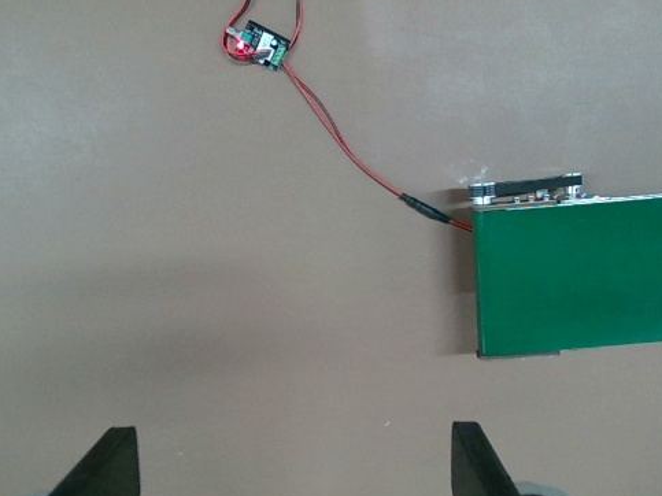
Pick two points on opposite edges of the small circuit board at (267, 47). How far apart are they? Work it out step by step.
True size ≈ 4.9 cm
Edge pixels: (242, 34), (284, 57)
Apparent size = √((284 − 242)² + (57 − 34)²) = 48 px
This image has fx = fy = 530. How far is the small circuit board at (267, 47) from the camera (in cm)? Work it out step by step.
Distance from the camera = focal length × true size ÷ apparent size = 530 × 4.9 ÷ 48 = 54.1 cm
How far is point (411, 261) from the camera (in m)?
0.593
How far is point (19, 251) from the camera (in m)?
0.597
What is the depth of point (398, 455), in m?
0.630
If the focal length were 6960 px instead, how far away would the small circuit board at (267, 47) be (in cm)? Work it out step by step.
Distance from the camera = focal length × true size ÷ apparent size = 6960 × 4.9 ÷ 48 = 710.5 cm
